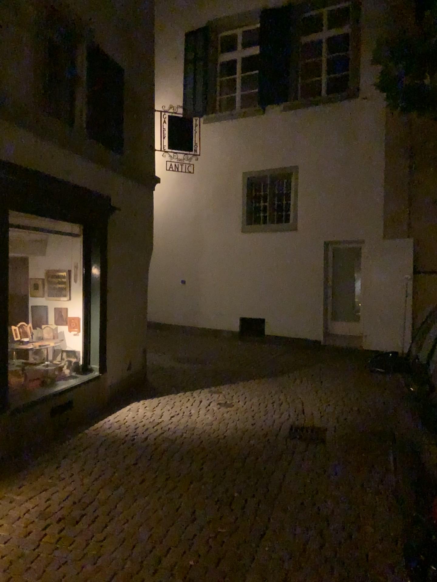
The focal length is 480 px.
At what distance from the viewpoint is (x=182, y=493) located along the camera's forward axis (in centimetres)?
352

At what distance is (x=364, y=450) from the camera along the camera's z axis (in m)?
4.42

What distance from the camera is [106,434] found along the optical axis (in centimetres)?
454

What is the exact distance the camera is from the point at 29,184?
423cm

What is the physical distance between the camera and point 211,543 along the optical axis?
9.48ft

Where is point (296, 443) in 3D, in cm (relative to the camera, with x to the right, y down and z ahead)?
(74, 151, 460)

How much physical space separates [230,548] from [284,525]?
0.46 m

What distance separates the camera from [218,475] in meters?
3.87

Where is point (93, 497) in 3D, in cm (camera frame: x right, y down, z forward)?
(-86, 148, 337)

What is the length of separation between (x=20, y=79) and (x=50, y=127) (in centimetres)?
52

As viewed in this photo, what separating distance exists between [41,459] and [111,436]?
2.32 ft

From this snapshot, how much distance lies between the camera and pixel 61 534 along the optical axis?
2.91 metres

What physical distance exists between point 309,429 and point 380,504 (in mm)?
1567

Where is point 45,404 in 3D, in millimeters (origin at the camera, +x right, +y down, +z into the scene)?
(-1610, 1125, 4539)

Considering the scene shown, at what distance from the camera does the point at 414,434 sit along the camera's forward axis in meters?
2.16

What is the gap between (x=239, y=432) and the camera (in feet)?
15.7
